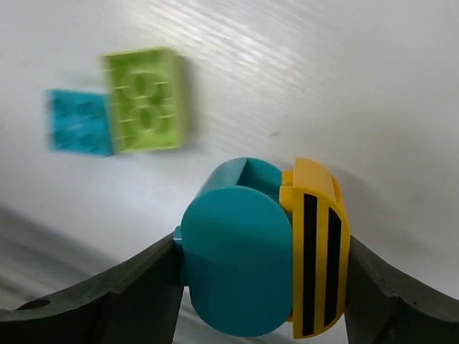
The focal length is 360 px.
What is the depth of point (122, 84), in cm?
17.6
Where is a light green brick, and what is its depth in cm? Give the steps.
Pixel: (149, 115)
Opposite edges: (141, 50), (153, 149)
Size in the image = √((153 − 141)² + (149 − 50)²) = 100 px
Physical size ≈ 4.8 cm
Distance from the camera = focal length × physical size / size in the image = 360 × 4.8 / 100 = 17.3 cm
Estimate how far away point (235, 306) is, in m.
0.125
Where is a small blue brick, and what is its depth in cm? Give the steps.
Pixel: (80, 127)
Opposite edges: (79, 93), (81, 152)
Size in the image = √((81 − 79)² + (152 − 93)²) = 59 px
Physical size ≈ 3.1 cm
Distance from the camera = focal length × physical size / size in the image = 360 × 3.1 / 59 = 18.9 cm
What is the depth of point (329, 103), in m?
0.189
